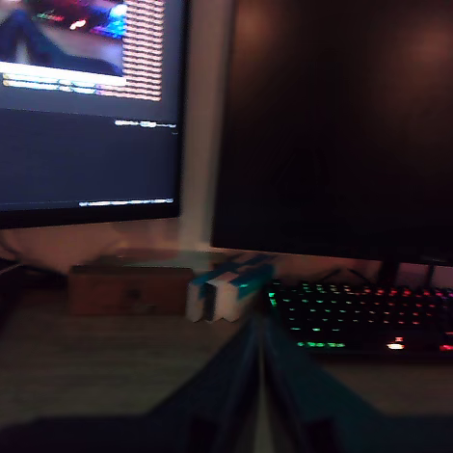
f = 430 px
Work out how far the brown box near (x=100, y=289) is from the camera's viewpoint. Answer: Roughly 51.8 centimetres
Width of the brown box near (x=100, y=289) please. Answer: Roughly 5.8 centimetres
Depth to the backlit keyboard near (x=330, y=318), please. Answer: Roughly 51.2 centimetres
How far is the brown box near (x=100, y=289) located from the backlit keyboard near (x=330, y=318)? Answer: Roughly 27.4 centimetres
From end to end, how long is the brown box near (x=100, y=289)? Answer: Roughly 13.7 centimetres
